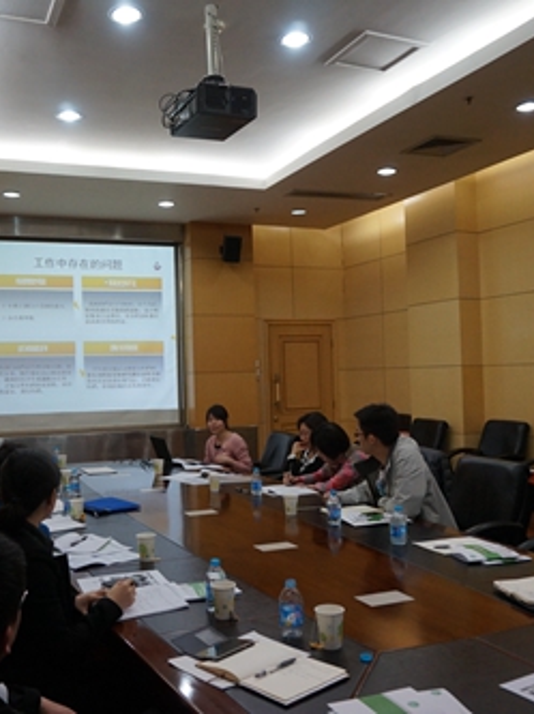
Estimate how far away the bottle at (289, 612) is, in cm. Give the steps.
Opposite edges: (290, 578), (292, 640)
Physical span ≈ 17.1 cm
Span in pixels = √((292 - 290)² + (640 - 578)²) = 62 px
Focal length ≈ 710 px
Depth = focal length × physical span / span in pixels = 710 × 17.1 / 62 = 195.8 cm
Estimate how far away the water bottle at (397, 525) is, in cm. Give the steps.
Opposite edges: (399, 504), (398, 546)
Physical span ≈ 17.1 cm
Span in pixels = √((399 - 398)² + (546 - 504)²) = 42 px
Depth = focal length × physical span / span in pixels = 710 × 17.1 / 42 = 289.1 cm
